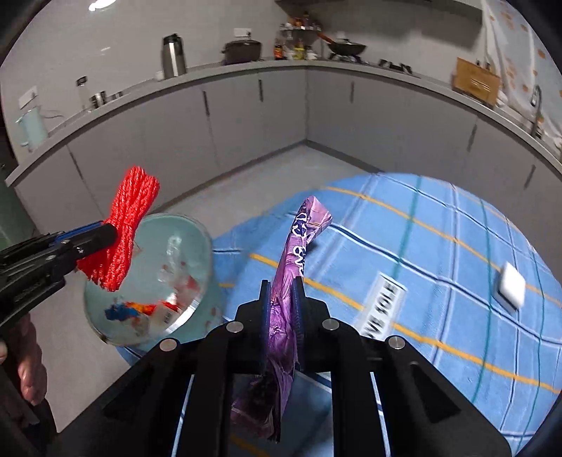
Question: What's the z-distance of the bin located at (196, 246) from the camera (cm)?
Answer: 33.6 centimeters

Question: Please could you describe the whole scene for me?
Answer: This is a kitchen with grey cabinets along the walls and various cookware on the counters. A surface with a blue checked covering is in front, with a pale teal bin holding some rubbish to its left. Black robotic parts reach in from the left and the bottom of the picture.

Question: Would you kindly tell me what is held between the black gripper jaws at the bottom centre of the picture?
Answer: It is a crumpled purple wrapper.

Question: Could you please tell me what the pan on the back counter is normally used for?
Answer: Cooking or frying food.

